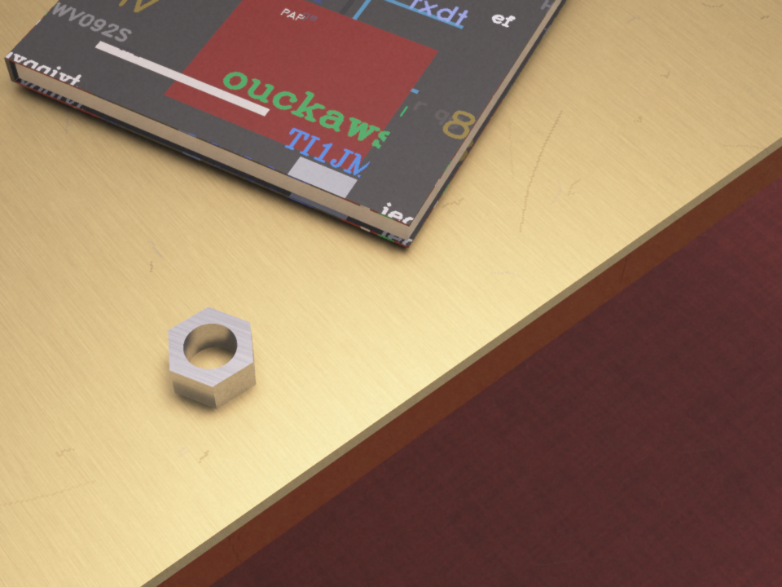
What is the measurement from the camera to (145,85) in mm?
487

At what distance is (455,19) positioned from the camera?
0.507 metres

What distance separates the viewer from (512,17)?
0.508 meters

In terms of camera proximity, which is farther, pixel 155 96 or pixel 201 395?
pixel 155 96

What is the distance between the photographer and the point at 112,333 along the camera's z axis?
1.464 feet

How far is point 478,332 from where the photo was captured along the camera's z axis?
0.448 meters

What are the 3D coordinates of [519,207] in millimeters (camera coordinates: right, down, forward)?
(44, -30, 477)

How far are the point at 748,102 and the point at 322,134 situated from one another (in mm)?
159

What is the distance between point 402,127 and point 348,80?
0.029 m

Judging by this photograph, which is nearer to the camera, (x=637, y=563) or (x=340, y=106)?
(x=340, y=106)

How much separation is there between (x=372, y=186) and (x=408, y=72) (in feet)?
0.177

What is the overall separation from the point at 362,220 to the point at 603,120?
0.100 meters

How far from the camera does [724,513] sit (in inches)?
43.43

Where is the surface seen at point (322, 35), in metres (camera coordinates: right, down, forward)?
(-0.025, -0.094, 0.502)

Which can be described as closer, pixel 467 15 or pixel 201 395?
pixel 201 395

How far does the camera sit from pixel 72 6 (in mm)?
510

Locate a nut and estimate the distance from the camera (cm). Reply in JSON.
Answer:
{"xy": [203, 337], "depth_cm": 43.8}

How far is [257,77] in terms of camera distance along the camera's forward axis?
490mm
